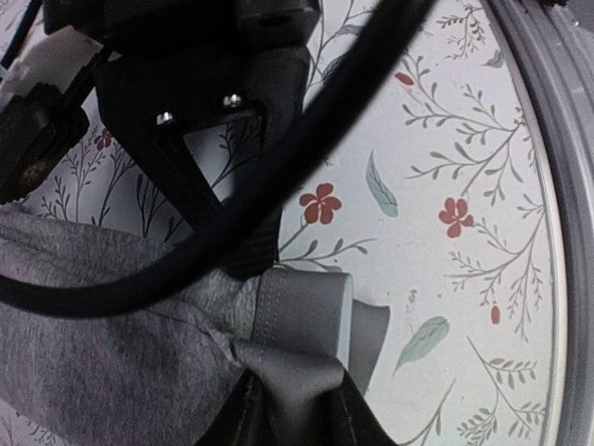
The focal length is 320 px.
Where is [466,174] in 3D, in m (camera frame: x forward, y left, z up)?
(0.137, -0.084, 0.022)

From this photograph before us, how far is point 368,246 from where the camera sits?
5.08 inches

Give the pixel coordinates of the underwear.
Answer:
(111, 372)

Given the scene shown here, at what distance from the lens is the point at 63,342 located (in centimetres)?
9.8

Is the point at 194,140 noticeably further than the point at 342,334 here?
Yes

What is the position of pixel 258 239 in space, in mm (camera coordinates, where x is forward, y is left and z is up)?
(110, 13, -7)

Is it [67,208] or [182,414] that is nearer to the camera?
[182,414]

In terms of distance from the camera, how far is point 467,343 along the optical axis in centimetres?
11.6

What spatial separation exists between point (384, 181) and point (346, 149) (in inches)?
0.91

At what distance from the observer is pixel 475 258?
126 mm

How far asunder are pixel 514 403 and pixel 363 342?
0.281 ft

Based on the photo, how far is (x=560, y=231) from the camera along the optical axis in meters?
0.13

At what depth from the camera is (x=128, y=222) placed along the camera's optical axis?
13.5 centimetres

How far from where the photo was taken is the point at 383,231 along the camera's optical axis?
131 millimetres

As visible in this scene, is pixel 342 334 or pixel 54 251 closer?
pixel 342 334

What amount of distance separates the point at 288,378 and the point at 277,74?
0.09 metres

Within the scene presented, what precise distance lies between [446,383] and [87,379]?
14.8cm

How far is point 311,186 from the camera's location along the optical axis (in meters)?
0.14
